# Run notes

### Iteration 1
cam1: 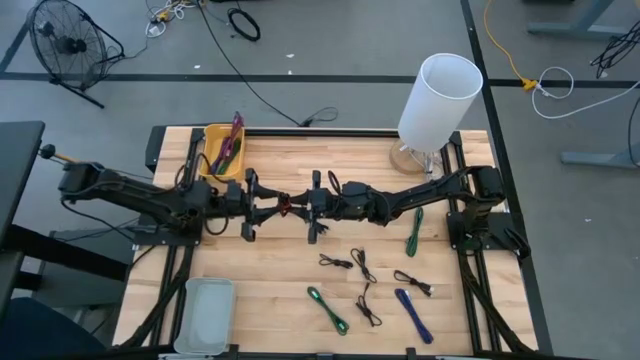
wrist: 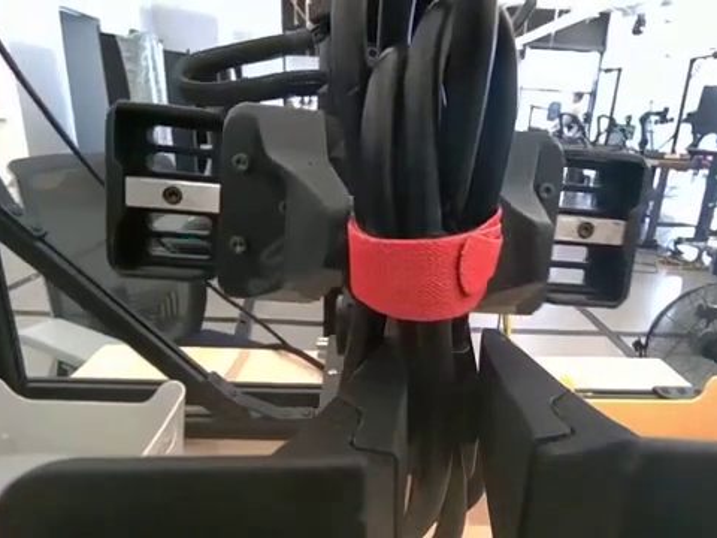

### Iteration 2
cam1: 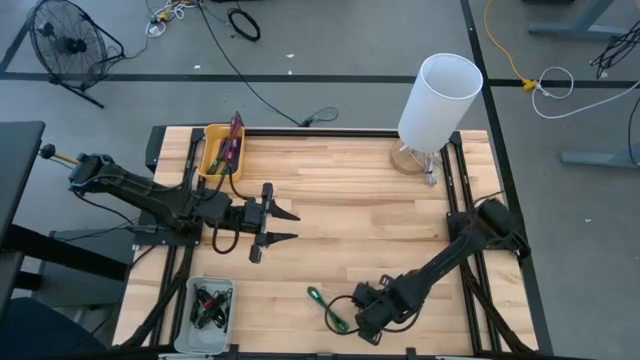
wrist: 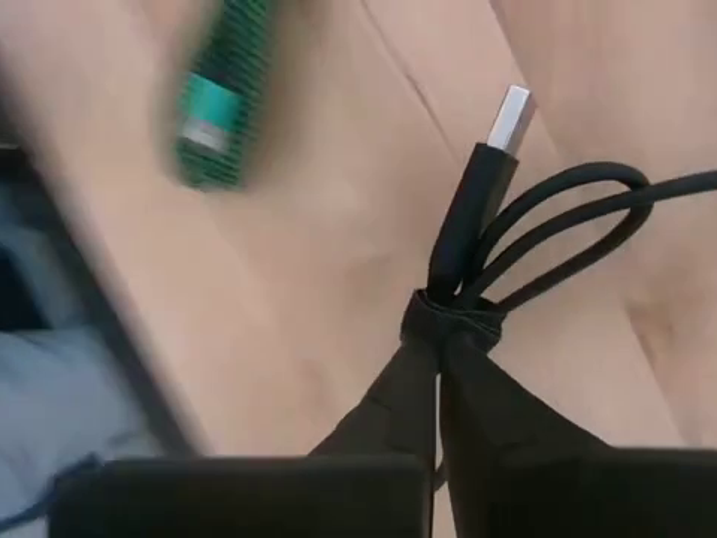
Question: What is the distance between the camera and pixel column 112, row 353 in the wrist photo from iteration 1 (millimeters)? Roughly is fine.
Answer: 618 millimetres or so.

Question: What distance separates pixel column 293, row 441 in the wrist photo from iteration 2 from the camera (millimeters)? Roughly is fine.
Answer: Estimated at 165 millimetres.

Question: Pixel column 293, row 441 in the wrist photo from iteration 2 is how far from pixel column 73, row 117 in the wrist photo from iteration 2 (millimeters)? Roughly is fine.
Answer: I get 130 millimetres.

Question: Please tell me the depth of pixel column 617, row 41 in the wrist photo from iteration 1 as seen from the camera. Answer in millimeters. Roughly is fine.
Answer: I'd say 4303 millimetres.

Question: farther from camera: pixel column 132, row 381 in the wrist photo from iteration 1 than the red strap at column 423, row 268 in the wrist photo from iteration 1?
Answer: yes

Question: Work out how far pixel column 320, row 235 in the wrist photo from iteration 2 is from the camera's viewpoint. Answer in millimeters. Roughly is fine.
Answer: The depth is 147 millimetres.

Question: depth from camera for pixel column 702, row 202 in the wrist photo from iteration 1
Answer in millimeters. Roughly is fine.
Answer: It's roughly 3702 millimetres from the lens.

